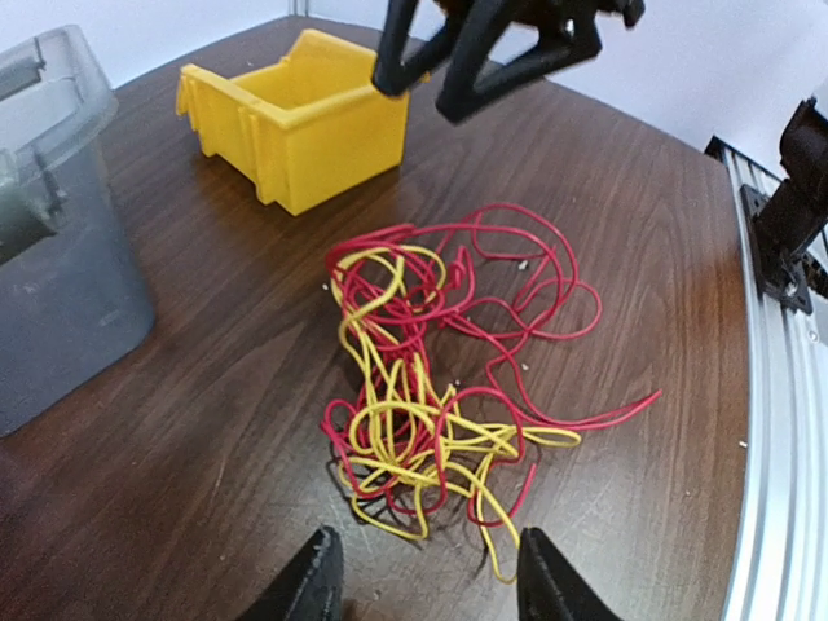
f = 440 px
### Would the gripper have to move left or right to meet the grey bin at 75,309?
Going by the photo, left.

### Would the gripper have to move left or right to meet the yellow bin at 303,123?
Going by the photo, left.

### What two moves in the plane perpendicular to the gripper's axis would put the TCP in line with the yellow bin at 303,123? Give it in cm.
It's 7.1 cm left and 9.8 cm up.

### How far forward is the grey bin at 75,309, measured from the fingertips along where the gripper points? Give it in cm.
That'd be 7.4 cm.

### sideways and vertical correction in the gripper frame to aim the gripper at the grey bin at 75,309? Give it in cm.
You'd move 15.6 cm left and 3.1 cm up.

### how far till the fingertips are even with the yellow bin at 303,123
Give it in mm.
Roughly 183 mm ahead of the tips.

